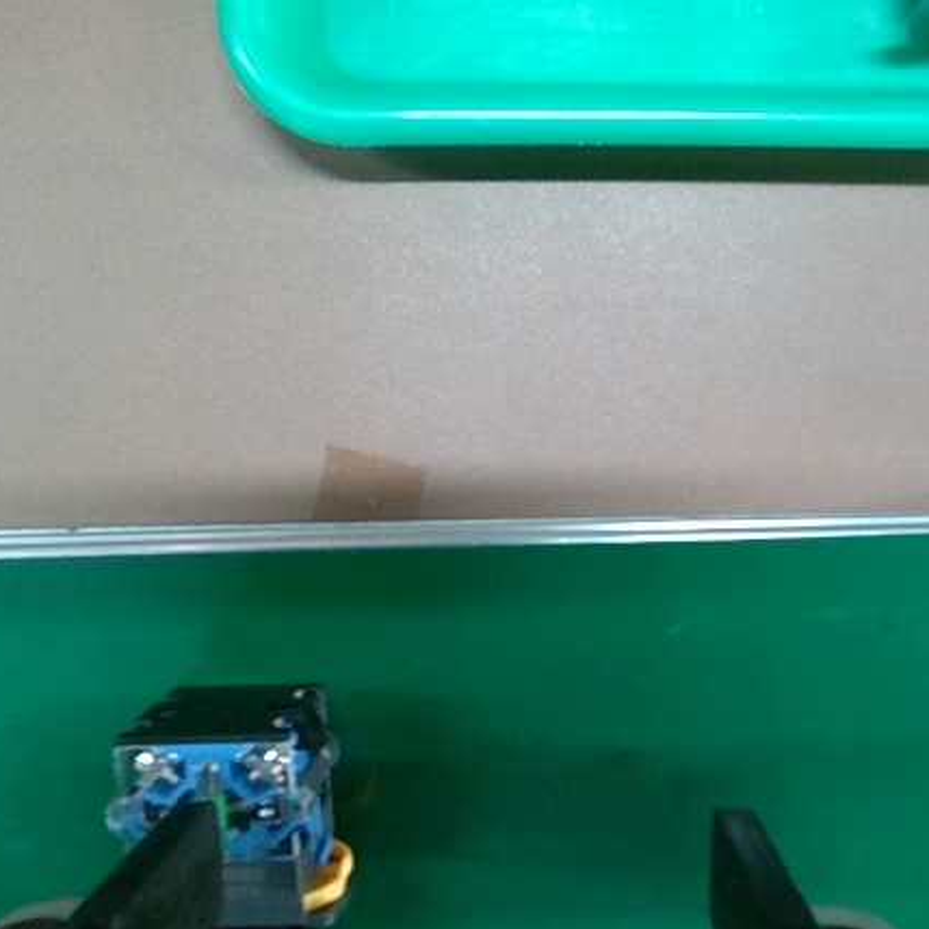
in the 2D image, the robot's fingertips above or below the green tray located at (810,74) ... below
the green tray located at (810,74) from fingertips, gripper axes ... right by 0.087 m, up by 0.172 m, forward by 0.079 m
